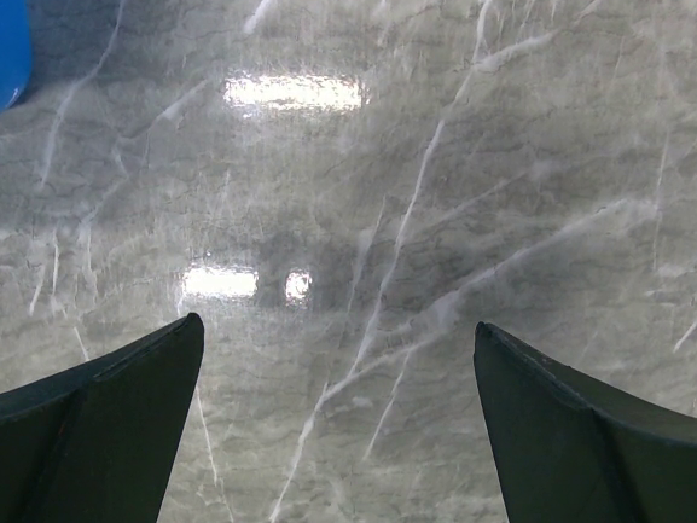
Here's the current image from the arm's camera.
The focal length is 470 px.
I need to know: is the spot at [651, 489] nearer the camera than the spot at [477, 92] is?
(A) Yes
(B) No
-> A
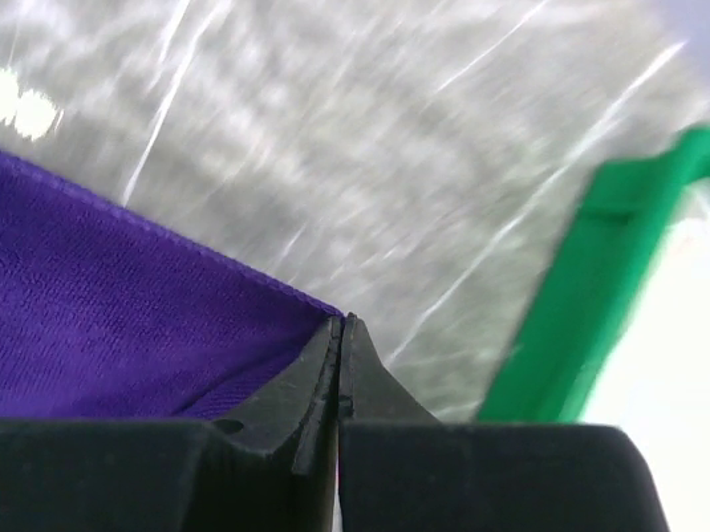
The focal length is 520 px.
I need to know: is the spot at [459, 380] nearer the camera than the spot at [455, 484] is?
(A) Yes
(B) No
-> B
